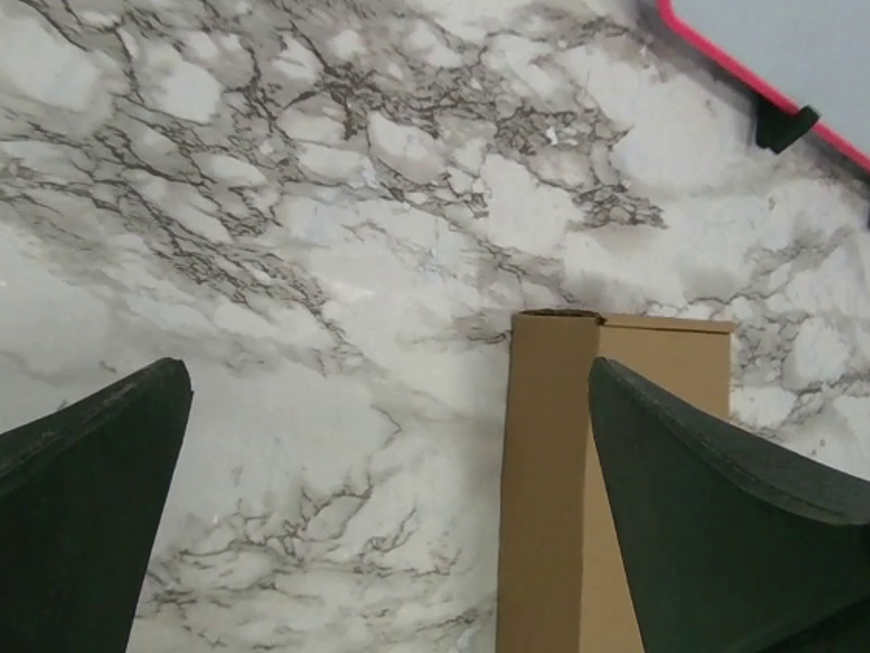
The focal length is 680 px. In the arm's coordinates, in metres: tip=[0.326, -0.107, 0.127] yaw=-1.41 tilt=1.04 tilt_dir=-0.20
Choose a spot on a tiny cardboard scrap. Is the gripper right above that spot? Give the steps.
Tiny cardboard scrap: pixel (566, 599)
Where the gripper would land: (236, 357)
Offset right in the image ≈ 0.123 m
Offset up in the image ≈ -0.098 m
Image right, in the arm's axes = (cos(yaw), sin(yaw)) = (cos(-1.41), sin(-1.41)) = (0.160, -0.987)
Image up, in the arm's axes = (-sin(yaw), cos(yaw)) = (0.987, 0.160)
Move = offset right * image right + offset up * image up = 0.123 * (0.160, -0.987) + (-0.098) * (0.987, 0.160) = (-0.077, -0.137) m
Target = tip + move = (0.326, -0.107) + (-0.077, -0.137) = (0.249, -0.244) m
Length of the move = sqrt((-0.077)^2 + (-0.137)^2) = 0.157 m
Lined up (within 0.02 m)? 0.157 >= 0.02, so no
